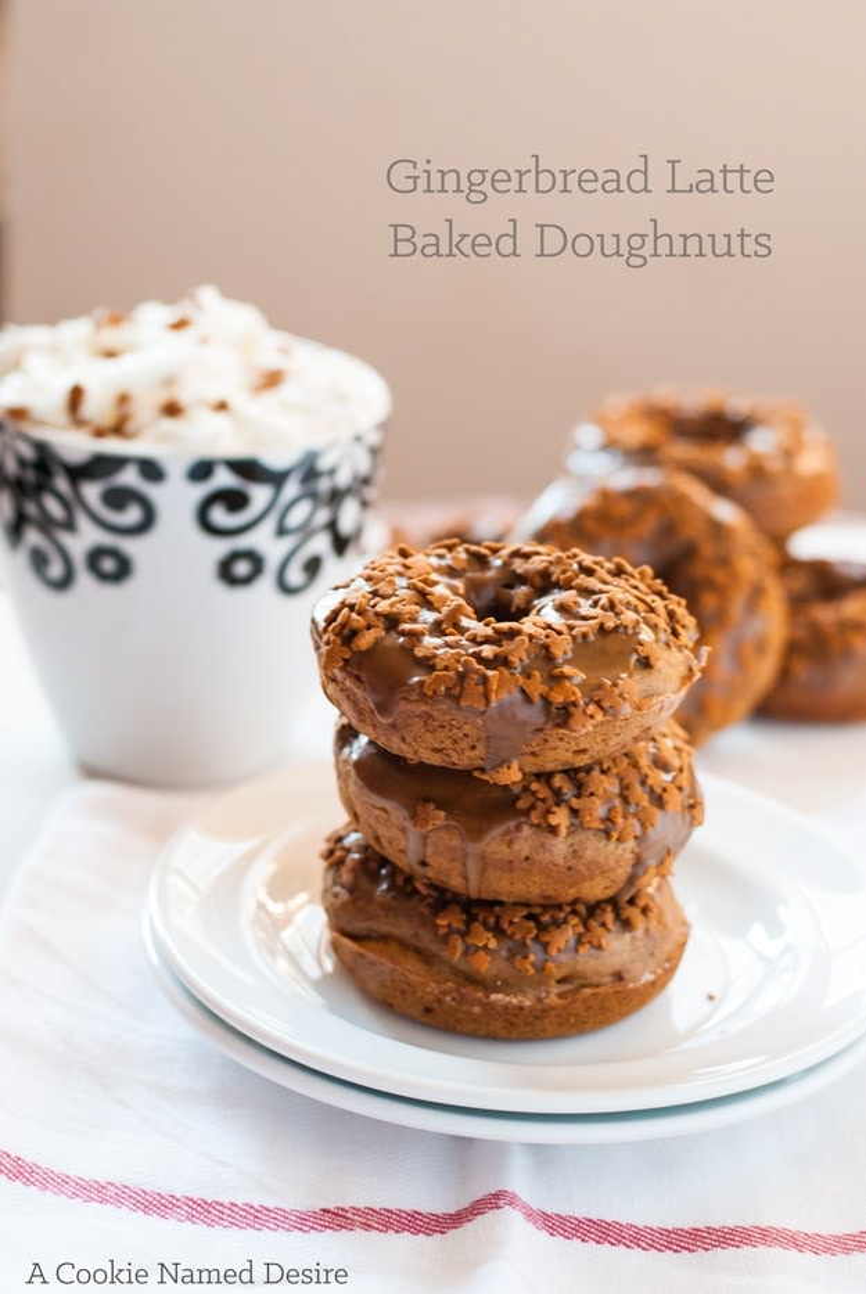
Measured from the camera, the doughnut at (503, 656) is 43.8 centimetres away.
A straight line from the stacked doughnut at (509, 784) to the doughnut at (503, 656) would be 3.0 centimetres long.
The z-distance from the camera to the stacked doughnut at (509, 784) is 45.2 centimetres.
Of the pair the spot at (554, 631) and the spot at (218, 700), the one farther out is the spot at (218, 700).
The distance of the spot at (554, 631) from the spot at (218, 700) is about 18.2 centimetres.
The spot at (315, 984) appears at a camera distance of 47.4 centimetres.
